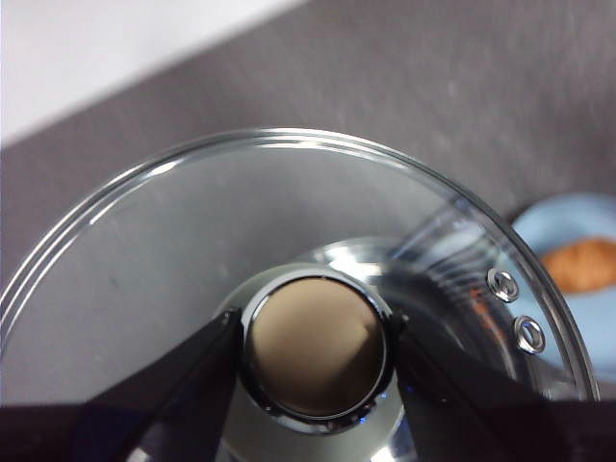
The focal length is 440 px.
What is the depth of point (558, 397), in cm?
17.3
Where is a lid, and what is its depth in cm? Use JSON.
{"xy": [63, 321], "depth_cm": 47.2}
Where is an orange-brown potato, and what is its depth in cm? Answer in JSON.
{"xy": [580, 267], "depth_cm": 44.8}
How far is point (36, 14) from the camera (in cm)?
49.3
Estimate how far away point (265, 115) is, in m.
0.61
